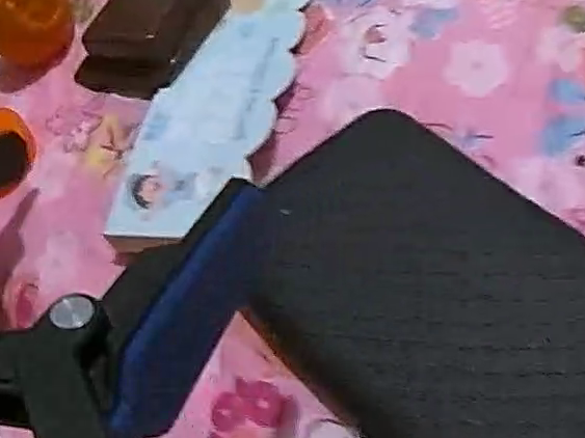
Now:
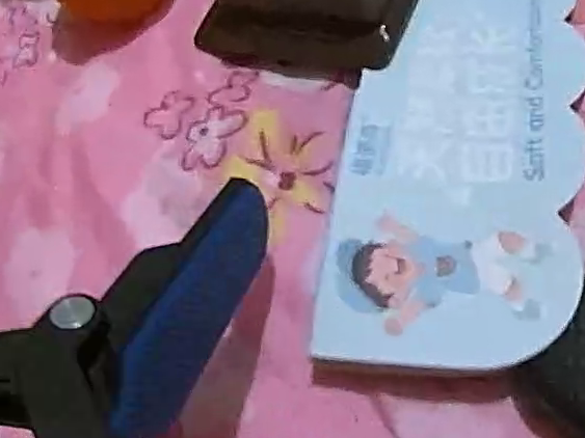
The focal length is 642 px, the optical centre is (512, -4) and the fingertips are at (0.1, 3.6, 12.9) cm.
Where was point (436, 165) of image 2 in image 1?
[189, 135]
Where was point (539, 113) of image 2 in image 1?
[252, 105]
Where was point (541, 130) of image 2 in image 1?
[250, 114]
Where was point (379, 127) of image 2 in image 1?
[163, 116]
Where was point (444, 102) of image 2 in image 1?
[202, 101]
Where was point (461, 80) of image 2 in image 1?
[215, 88]
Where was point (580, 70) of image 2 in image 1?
[284, 79]
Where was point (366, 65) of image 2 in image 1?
[161, 85]
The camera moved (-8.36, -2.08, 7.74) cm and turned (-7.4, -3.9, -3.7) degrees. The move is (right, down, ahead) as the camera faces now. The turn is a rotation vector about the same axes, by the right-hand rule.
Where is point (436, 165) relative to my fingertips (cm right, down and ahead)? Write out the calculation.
Same point in image 1: (189, 135)
Lens distortion: too large to triangulate
Depth ≈ 13.0 cm
Right of the camera = (x - centre x) * depth / focal length = (436 - 512) * 13.0 / 642 = -1.5 cm
Down from the camera = (y - centre y) * depth / focal length = (165 - (-4)) * 13.0 / 642 = 3.4 cm
Offset = (right, down, depth) - fingertips = (-1.5, 3.4, 13.0) - (0.1, 3.6, 12.9) = (-1.6, -0.2, 0.1) cm
Between the fingers? yes
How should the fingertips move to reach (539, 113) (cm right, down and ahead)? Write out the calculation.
Same point in image 1: (252, 105)
Lens distortion: too large to triangulate
Depth ≈ 14.0 cm
Right of the camera = (x - centre x) * depth / focal length = (539 - 512) * 14.0 / 642 = 0.6 cm
Down from the camera = (y - centre y) * depth / focal length = (113 - (-4)) * 14.0 / 642 = 2.6 cm
Offset = (right, down, depth) - fingertips = (0.6, 2.6, 14.0) - (0.1, 3.6, 12.9) = (0.5, -1.0, 1.1) cm
Between the fingers? maybe
